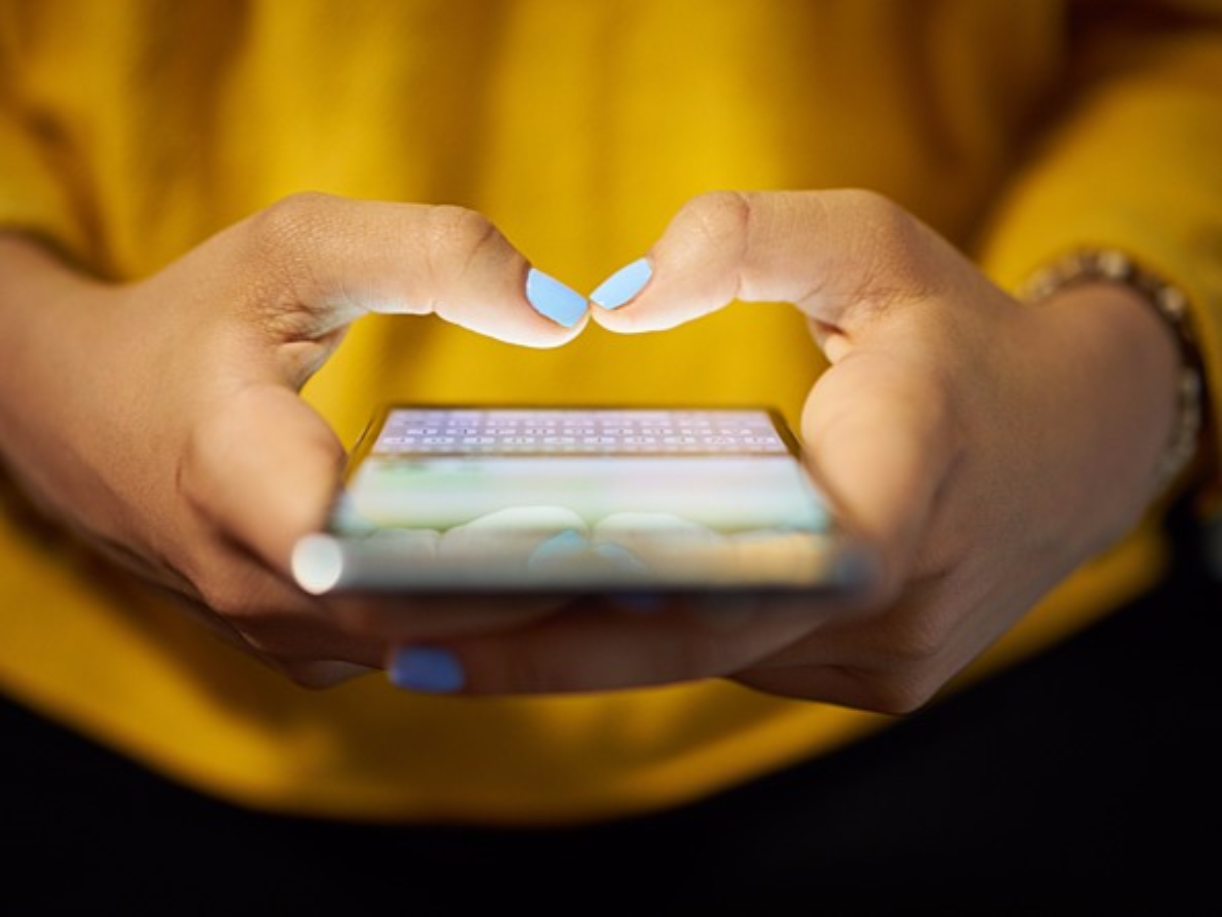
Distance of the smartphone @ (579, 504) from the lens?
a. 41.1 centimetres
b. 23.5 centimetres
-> b
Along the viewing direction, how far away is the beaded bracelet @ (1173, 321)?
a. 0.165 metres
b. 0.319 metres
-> b
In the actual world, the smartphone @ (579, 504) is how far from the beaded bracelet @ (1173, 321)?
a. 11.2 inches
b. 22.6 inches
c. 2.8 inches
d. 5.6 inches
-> d
